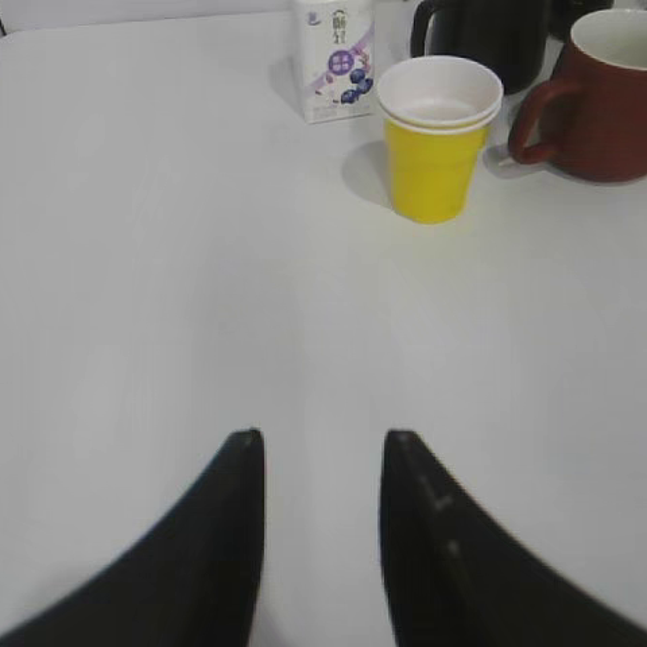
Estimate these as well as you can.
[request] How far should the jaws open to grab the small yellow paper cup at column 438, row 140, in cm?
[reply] Roughly 5.9 cm.
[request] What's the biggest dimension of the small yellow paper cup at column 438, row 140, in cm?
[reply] Roughly 10.2 cm.
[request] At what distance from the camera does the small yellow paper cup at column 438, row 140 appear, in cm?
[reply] Roughly 37.7 cm.
